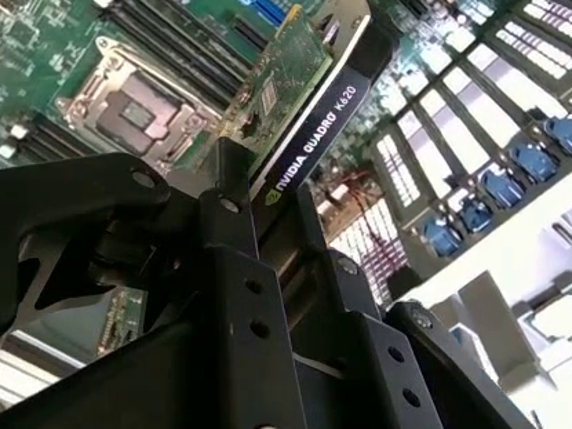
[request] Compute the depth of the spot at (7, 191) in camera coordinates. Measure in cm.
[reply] About 8.3 cm from the camera.
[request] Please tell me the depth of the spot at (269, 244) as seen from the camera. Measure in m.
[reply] I'd estimate 0.137 m.
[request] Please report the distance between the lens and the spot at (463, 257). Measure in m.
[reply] The depth is 0.281 m.
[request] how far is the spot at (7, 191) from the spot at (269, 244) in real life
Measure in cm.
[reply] My estimate is 6.9 cm.
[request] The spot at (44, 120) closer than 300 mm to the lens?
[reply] nope
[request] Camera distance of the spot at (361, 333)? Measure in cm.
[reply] The spot at (361, 333) sits about 9.4 cm away.
